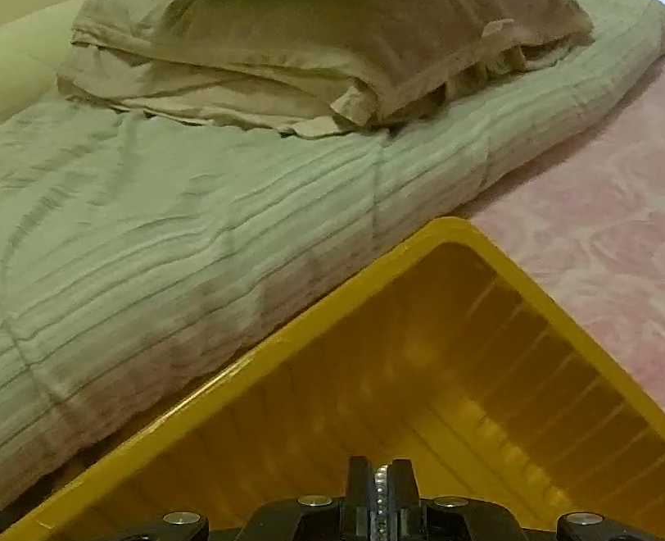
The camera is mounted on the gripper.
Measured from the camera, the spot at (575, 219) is 56.8 cm away.
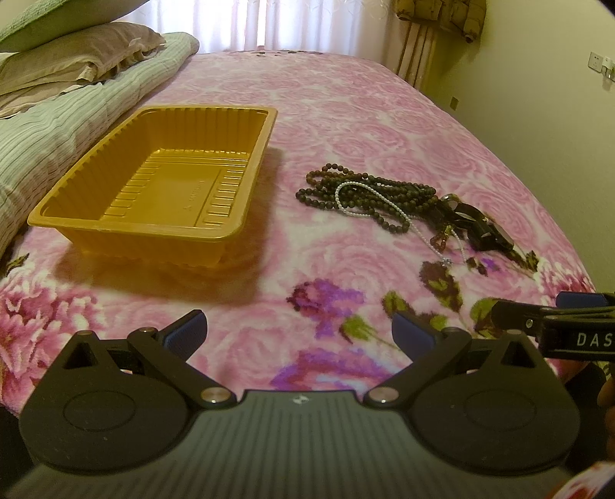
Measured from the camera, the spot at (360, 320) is 21.5 cm away.
